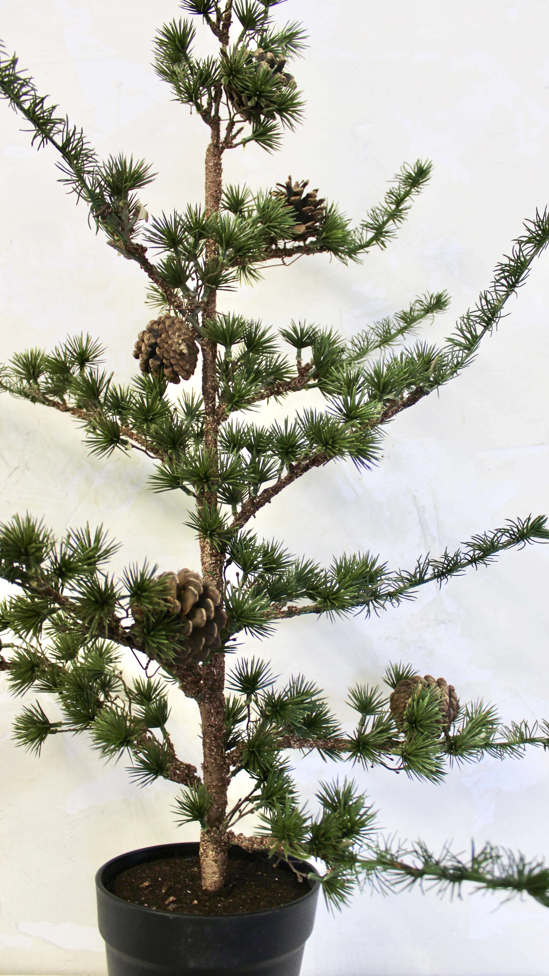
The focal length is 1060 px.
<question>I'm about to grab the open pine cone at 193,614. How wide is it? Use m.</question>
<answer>Close to 0.051 meters.</answer>
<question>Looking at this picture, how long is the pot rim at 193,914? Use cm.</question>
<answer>Best guess, 14.9 centimeters.</answer>
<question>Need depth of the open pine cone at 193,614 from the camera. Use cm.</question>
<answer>Approximately 61.7 centimeters.</answer>
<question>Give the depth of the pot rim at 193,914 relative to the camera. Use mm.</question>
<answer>Approximately 684 millimeters.</answer>
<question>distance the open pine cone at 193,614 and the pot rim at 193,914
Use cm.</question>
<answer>Straight line: 21.2 centimeters.</answer>
